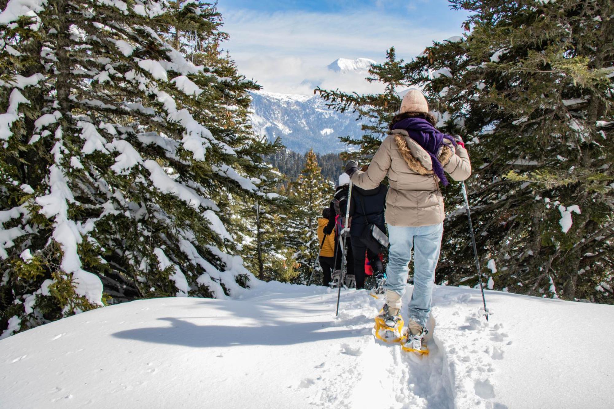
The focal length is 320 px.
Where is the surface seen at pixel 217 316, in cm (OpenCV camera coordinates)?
(-108, 135, 384)

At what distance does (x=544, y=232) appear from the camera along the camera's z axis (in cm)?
562

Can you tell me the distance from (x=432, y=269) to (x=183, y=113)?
4.53 metres

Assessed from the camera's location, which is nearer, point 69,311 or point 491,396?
point 491,396

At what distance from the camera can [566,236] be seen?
5418 millimetres

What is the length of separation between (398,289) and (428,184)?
1.19m

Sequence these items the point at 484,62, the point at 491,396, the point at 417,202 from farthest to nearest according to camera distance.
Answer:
the point at 484,62, the point at 417,202, the point at 491,396

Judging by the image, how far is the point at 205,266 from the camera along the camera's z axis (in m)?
6.34

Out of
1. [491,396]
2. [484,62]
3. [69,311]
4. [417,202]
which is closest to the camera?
[491,396]

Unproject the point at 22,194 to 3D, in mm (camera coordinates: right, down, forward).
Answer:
(-4098, -150, 4594)

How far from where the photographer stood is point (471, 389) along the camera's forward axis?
2430 mm

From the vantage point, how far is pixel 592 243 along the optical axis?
20.3ft

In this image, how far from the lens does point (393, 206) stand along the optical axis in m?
3.29

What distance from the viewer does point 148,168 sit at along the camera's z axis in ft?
17.7

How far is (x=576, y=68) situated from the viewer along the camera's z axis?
14.4 feet

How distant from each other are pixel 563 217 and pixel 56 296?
789 centimetres

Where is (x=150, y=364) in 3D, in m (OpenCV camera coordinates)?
(-1.31, 1.33, 2.67)

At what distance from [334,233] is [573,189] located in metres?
4.55

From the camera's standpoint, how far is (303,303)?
490cm

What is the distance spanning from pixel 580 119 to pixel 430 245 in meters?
4.73

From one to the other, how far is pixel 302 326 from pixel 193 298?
6.78ft

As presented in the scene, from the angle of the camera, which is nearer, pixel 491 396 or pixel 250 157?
pixel 491 396
